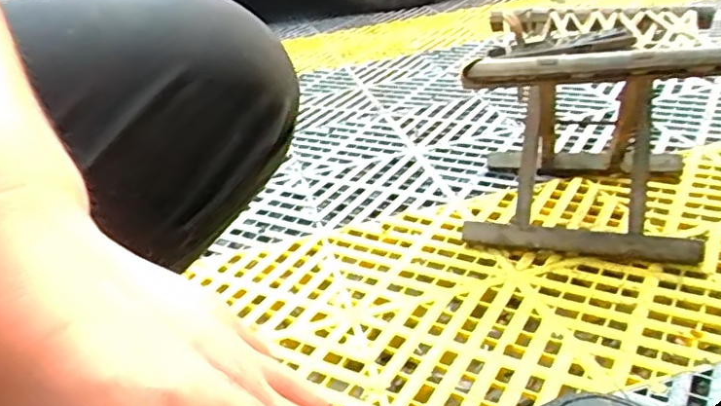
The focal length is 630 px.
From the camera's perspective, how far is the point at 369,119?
126.1cm

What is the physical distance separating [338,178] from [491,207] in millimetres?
267

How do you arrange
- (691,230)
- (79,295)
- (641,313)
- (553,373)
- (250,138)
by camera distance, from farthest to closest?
1. (691,230)
2. (641,313)
3. (553,373)
4. (250,138)
5. (79,295)

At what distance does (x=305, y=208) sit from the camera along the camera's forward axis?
38.00 inches

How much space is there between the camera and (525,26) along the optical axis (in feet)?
2.85

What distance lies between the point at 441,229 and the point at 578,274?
19.7cm

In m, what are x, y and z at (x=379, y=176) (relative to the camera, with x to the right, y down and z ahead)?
(0.032, -0.044, 1.044)

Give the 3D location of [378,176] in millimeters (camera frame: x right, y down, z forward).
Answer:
(31, -44, 1046)

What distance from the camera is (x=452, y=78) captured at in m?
1.48

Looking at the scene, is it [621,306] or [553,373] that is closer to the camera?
[553,373]

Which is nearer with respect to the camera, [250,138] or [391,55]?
[250,138]

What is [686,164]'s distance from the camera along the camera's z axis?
953 millimetres

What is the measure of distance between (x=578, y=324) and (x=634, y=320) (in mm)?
59

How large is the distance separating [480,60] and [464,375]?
0.35 meters

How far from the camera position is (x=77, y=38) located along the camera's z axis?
319 millimetres

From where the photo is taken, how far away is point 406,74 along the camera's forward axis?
155.1 centimetres

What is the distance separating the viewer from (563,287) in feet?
2.35

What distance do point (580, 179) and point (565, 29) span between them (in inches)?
8.98

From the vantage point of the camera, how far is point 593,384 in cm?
58.3

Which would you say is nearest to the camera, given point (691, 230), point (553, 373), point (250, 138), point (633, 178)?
point (250, 138)

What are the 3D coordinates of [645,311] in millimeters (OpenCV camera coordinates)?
(306, 116, 669)

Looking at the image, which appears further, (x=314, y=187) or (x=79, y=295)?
(x=314, y=187)

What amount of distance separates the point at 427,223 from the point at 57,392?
2.446ft
